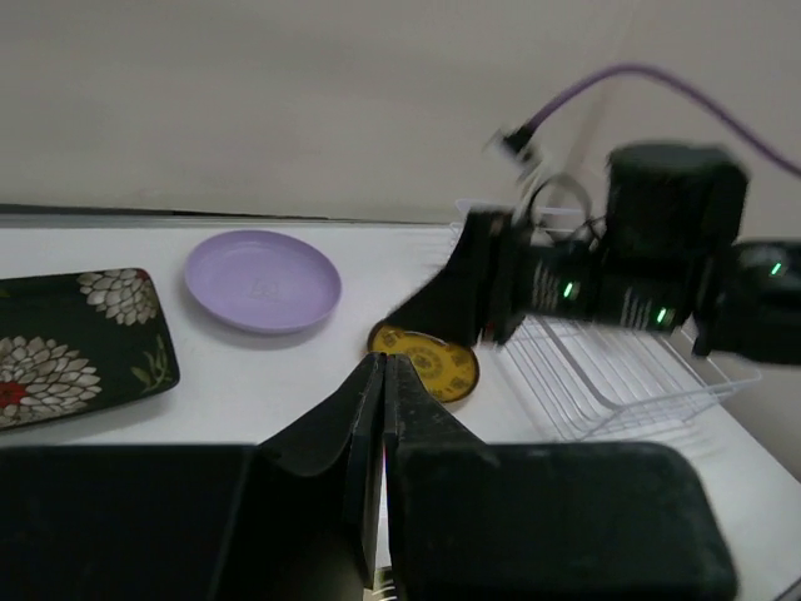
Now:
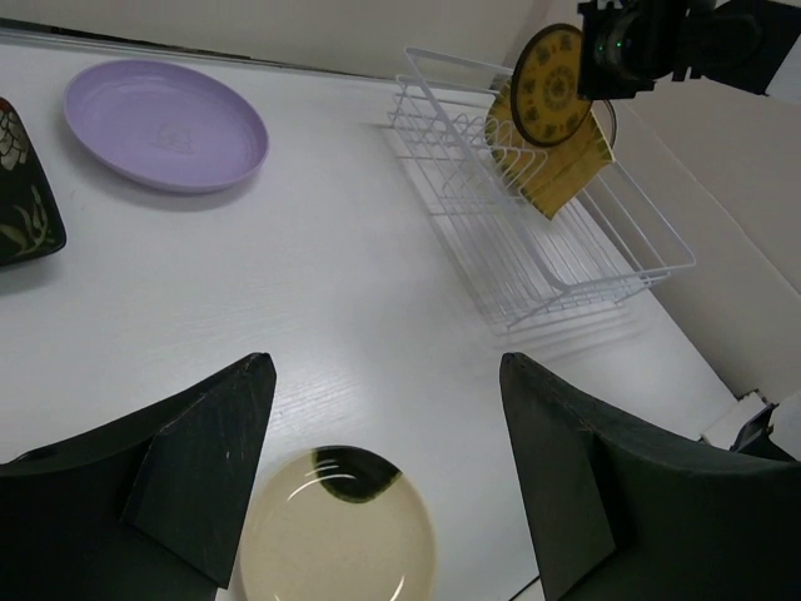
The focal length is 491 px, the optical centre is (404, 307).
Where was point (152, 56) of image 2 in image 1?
[251, 225]
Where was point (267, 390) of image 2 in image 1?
on the gripper
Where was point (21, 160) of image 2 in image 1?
[152, 316]
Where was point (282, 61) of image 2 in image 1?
[353, 219]
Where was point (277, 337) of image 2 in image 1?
hidden
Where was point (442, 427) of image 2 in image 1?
hidden
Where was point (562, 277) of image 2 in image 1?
[620, 397]
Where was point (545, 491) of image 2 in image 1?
on the gripper
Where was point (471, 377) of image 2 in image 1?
hidden
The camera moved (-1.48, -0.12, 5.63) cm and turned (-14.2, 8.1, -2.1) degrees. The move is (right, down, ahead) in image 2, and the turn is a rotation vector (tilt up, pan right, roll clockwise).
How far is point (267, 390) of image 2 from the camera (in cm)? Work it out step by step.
Same point in image 1: it moves with the camera, so can't triangulate
Depth: about 14.3 cm
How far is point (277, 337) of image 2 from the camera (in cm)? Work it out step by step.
Same point in image 1: hidden, so can't triangulate
Depth: about 45.0 cm
